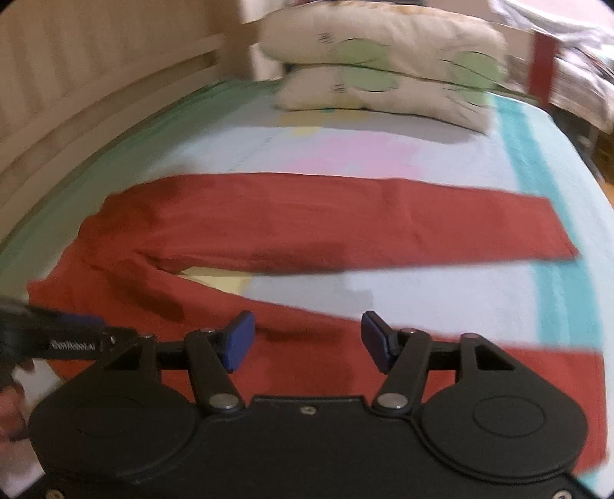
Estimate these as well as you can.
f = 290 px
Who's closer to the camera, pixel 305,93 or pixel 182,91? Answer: Pixel 305,93
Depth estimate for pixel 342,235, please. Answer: Around 34.6cm
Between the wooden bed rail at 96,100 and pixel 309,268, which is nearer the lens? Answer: Pixel 309,268
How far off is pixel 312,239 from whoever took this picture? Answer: Around 34.5cm
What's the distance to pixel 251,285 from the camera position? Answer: Around 31.8cm
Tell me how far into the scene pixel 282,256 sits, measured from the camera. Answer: Around 33.0cm
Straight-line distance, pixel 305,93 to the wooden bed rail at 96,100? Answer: Around 62.9cm
